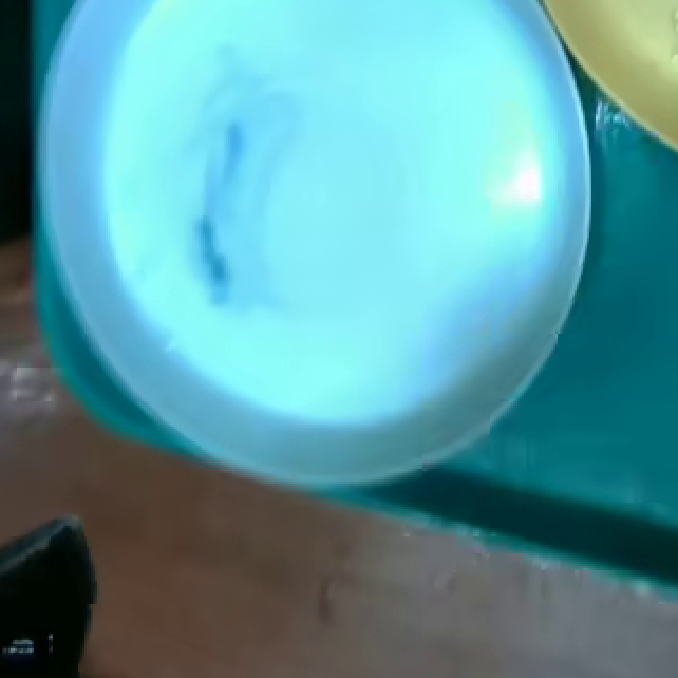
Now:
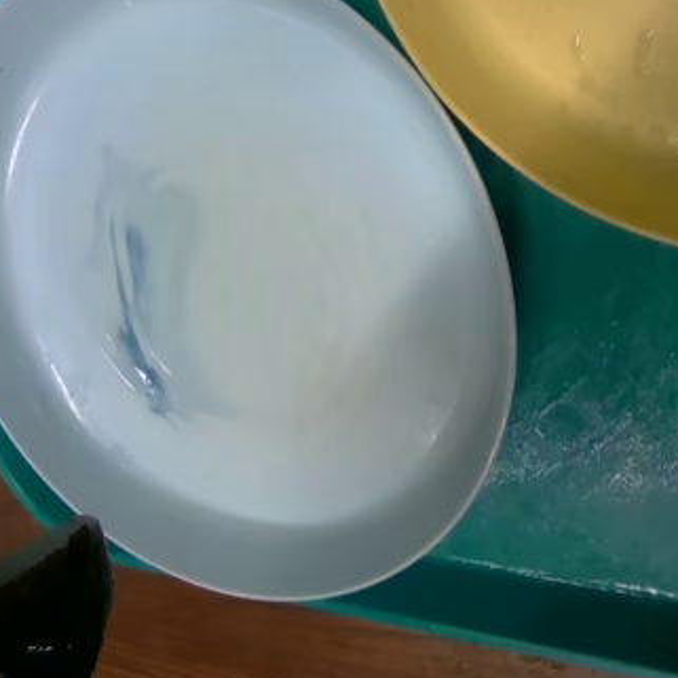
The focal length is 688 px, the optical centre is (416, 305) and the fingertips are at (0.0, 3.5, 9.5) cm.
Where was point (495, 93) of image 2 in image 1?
[603, 43]
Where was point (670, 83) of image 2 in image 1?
out of view
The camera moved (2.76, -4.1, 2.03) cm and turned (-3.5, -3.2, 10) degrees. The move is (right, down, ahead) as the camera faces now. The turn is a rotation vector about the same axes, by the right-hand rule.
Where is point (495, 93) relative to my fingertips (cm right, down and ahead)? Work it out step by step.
Same point in image 1: (603, 43)
Lens distortion: small
With the camera's turn undone = (603, 43) rotated by (3.5, 3.2, -10) degrees = (596, -44)
Disparity in y = -44 - 93 = -137 px
Pixels from centre = -44 - 305 = -349 px
Depth = (focal length * move down - pixels from centre * move ahead) / disparity = (688 * (-4.1) - (-349) * 2.03) / (-137) = (-2820.8 - (-708.47)) / (-137) = -2112.33 / (-137) = 15.4 cm
Right of the camera = (x - centre x) * depth / focal length = (495 - 416) * 15.4 / 688 = 1.8 cm
Down from the camera = (y - centre y) * depth / focal length = (93 - 305) * 15.4 / 688 = -4.7 cm
From the fingertips = (right, down, depth) - fingertips = (1.8, -4.7, 15.4) - (0.0, 3.5, 9.5) = (1.8, -8.2, 5.9) cm
Between the fingers? no
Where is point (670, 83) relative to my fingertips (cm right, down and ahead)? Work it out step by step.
Same point in image 1: out of view, so can't triangulate
Depth ≈ 14.6 cm
Right of the camera = (x - centre x) * depth / focal length = (670 - 416) * 14.6 / 688 = 5.4 cm
Down from the camera = (y - centre y) * depth / focal length = (83 - 305) * 14.6 / 688 = -4.7 cm
From the fingertips = (right, down, depth) - fingertips = (5.4, -4.7, 14.6) - (0.0, 3.5, 9.5) = (5.4, -8.2, 5.1) cm
Between the fingers? no
